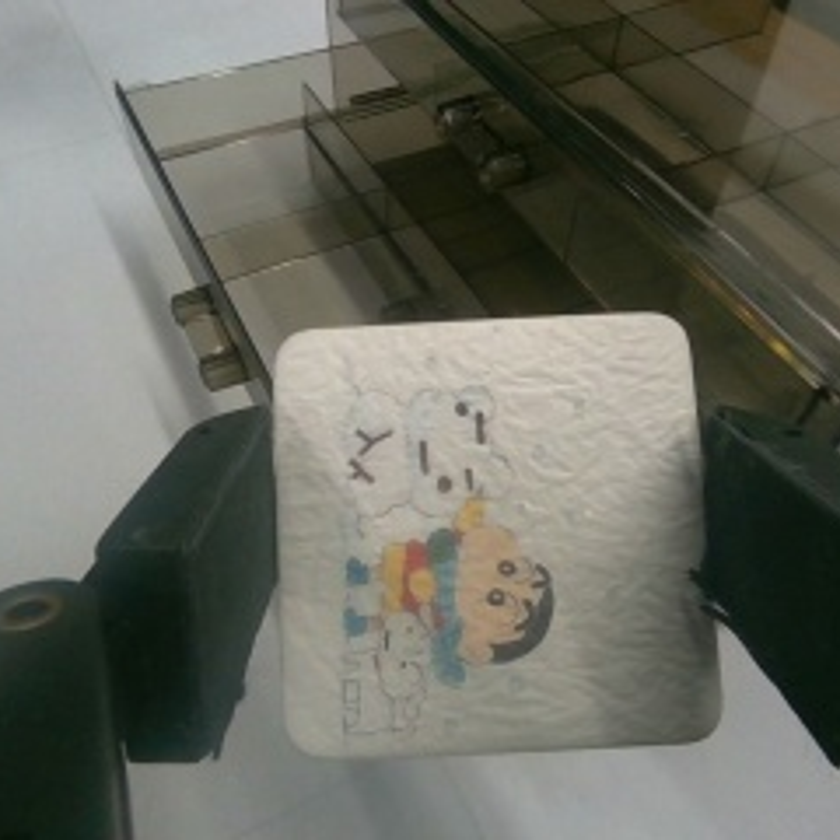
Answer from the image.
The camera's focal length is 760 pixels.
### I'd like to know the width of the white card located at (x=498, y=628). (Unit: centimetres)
Around 4.9 centimetres

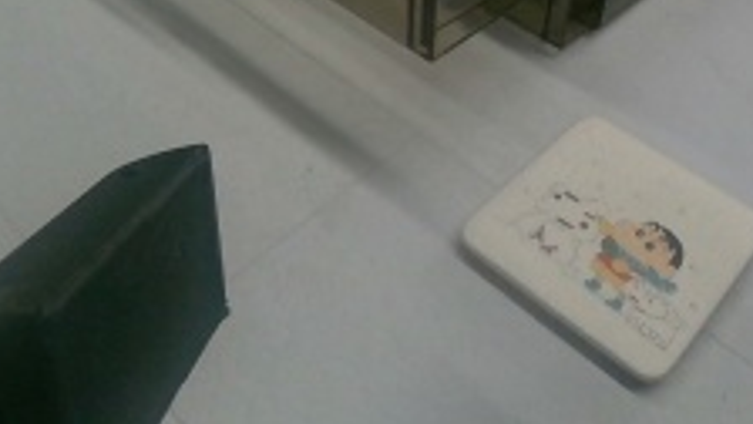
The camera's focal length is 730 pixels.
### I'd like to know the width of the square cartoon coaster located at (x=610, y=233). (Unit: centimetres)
Around 5.8 centimetres

